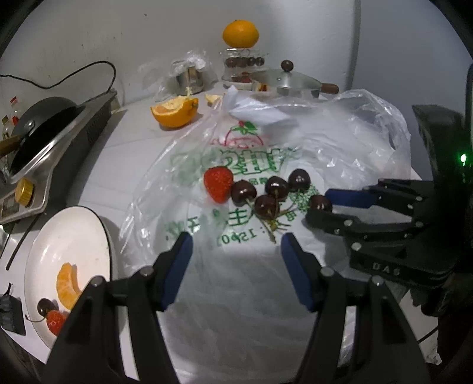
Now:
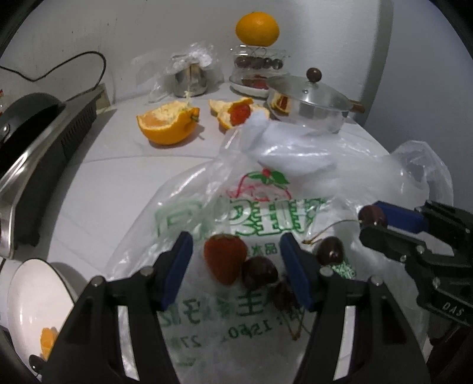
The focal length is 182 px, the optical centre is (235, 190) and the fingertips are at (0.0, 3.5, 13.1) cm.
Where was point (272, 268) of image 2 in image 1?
[253, 187]
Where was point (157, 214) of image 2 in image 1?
[165, 157]
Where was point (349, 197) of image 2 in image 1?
[312, 144]
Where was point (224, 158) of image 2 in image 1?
[213, 115]
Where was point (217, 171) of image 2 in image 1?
[209, 124]
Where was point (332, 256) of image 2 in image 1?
[298, 180]
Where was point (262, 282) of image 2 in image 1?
[245, 196]
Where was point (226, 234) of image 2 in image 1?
[218, 166]
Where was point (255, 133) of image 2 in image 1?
[231, 98]
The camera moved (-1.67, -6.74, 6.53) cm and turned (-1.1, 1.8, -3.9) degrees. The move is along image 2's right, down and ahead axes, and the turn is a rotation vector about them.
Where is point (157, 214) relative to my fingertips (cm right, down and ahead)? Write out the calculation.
In image 1: (165, 157)
Lens distortion: too large to triangulate
Estimated depth ≈ 11.5 cm
Right of the camera ≈ -5.4 cm
Down from the camera ≈ 1.6 cm
Offset = (right, down, depth) - fingertips = (-5.4, 1.6, 11.5) - (0.0, 3.5, 13.1) = (-5.4, -1.9, -1.6) cm
Between the fingers? no
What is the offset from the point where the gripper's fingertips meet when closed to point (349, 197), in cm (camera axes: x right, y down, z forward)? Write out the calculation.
In image 1: (312, 144)
Lens distortion: too large to triangulate
Estimated depth ≈ 16.1 cm
Right of the camera ≈ 11.8 cm
Down from the camera ≈ 0.7 cm
Offset = (right, down, depth) - fingertips = (11.8, 0.7, 16.1) - (0.0, 3.5, 13.1) = (11.8, -2.8, 3.0) cm
Between the fingers? no
